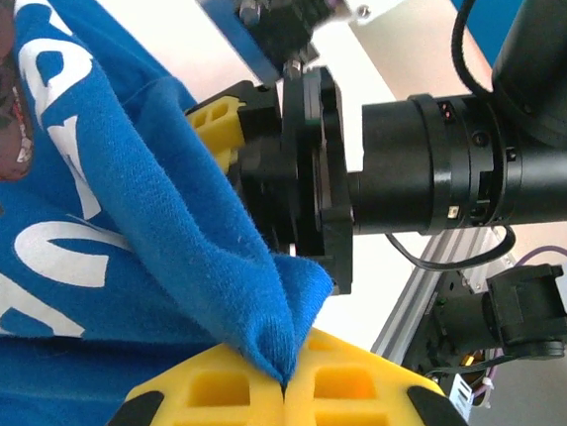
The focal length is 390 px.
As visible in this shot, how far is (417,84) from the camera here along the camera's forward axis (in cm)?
66.9

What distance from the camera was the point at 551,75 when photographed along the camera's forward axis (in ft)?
0.35

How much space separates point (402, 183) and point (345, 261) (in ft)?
0.13

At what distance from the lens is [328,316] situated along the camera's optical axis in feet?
1.19

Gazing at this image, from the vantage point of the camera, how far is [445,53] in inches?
24.56

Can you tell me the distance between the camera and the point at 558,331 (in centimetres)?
36.2

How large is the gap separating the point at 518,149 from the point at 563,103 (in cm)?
3.2

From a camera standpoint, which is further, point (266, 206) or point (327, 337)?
point (266, 206)

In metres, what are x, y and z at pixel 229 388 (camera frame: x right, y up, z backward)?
(-0.010, -0.033, -0.073)

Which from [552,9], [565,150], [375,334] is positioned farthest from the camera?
[375,334]

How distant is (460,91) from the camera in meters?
0.64

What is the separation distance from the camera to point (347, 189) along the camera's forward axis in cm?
12.7

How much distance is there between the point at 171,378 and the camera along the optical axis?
68 mm

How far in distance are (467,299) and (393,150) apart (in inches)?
14.49

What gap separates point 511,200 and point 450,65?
22.31 inches

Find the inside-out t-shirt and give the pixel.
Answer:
(160, 223)

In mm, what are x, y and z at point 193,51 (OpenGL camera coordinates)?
(-88, 158, -373)

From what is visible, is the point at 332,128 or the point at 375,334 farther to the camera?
the point at 375,334
